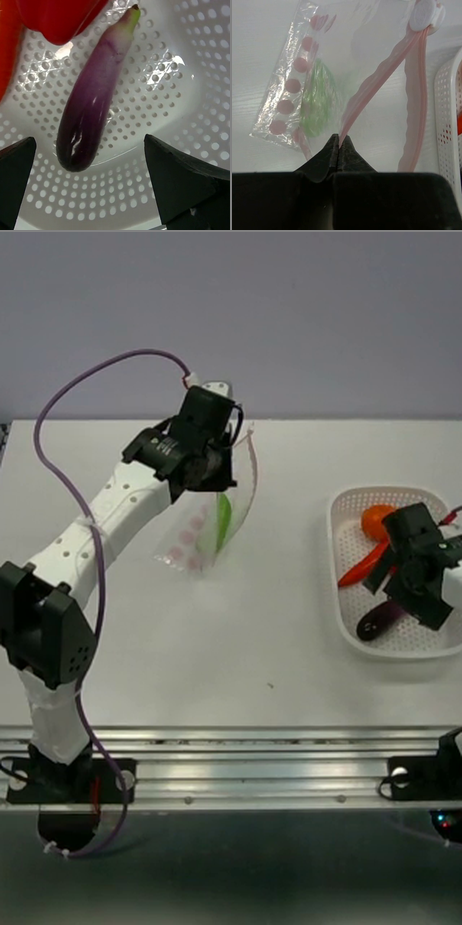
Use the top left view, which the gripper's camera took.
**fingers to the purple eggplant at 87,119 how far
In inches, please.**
approx 1.0 inches

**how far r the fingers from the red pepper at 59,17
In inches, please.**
About 3.6 inches.

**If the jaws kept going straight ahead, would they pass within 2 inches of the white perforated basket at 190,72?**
nope

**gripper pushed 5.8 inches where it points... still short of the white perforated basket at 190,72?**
nope

